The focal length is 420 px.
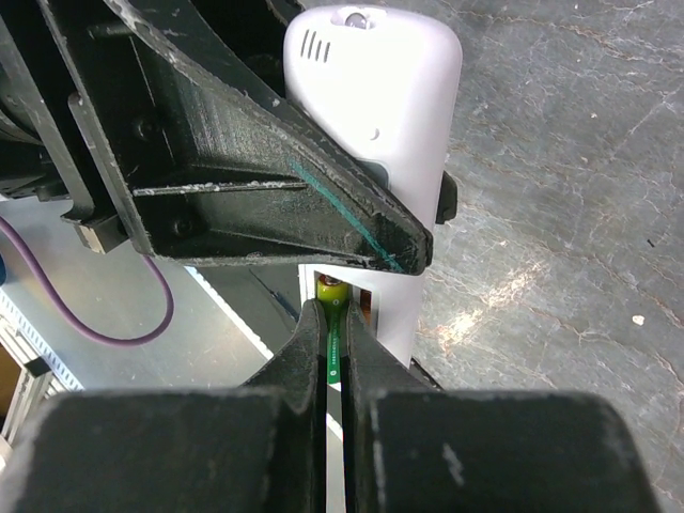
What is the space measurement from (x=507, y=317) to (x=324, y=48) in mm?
264

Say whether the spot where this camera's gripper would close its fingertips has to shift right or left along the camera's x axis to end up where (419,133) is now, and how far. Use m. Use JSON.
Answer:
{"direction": "right", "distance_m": 0.022}

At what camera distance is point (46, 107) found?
0.353 ft

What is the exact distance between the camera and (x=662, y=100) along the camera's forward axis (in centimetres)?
23.6

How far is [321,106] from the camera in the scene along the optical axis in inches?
4.32

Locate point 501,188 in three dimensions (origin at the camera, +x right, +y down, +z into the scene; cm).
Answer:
(11.2, -4.7, 28.8)

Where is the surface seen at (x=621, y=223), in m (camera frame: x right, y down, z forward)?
(0.178, -0.021, 0.262)

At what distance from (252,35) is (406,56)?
0.052m

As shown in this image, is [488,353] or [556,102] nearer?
[556,102]

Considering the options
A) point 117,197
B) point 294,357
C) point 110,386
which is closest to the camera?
point 294,357

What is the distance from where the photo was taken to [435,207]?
0.120 m

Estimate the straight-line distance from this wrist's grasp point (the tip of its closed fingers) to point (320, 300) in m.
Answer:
0.010

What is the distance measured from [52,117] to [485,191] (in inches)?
10.10

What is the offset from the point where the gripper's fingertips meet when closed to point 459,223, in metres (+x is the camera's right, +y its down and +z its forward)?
(0.090, -0.043, 0.159)

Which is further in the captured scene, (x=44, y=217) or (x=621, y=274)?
(x=44, y=217)

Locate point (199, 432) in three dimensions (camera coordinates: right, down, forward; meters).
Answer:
(-0.011, 0.014, 0.032)

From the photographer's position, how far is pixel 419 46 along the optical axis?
0.096m

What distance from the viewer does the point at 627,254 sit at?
0.871ft

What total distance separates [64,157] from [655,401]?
14.20 inches

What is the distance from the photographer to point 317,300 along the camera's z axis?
13.9 cm

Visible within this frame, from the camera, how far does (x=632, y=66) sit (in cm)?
23.7

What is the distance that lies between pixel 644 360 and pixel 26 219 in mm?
715

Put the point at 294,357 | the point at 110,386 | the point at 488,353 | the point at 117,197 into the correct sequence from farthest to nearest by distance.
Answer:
1. the point at 110,386
2. the point at 488,353
3. the point at 117,197
4. the point at 294,357

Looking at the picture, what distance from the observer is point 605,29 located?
9.36 inches

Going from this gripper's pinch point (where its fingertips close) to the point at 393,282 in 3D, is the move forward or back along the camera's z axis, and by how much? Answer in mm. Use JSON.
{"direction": "back", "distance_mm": 19}

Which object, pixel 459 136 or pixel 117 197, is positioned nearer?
pixel 117 197

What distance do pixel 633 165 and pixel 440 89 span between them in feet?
0.705
